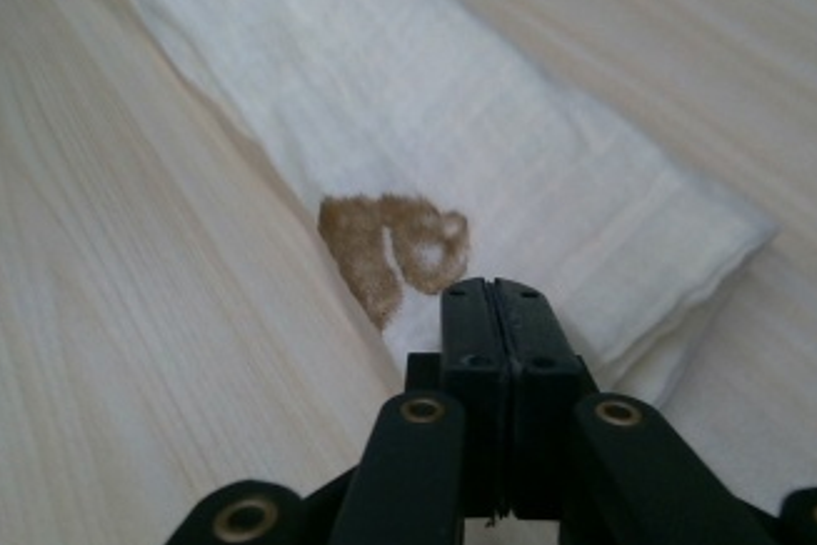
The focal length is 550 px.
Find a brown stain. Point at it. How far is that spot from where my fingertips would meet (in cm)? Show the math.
Where the fingertips would meet: pixel (476, 314), depth ≈ 11.2 cm
Brown stain: pixel (398, 246), depth ≈ 12.5 cm
Forward = object depth - fingertip depth = 12.5 - 11.2 = 1.3 cm
Right of the fingertips ≈ -1.7 cm
Down from the fingertips ≈ -1.5 cm
Total distance = √(forward² + right² + down²) = √(1.3² + (-1.7)² + (-1.5)²) = 2.6 cm
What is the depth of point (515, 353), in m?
0.077
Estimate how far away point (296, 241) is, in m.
0.142
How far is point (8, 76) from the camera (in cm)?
18.4
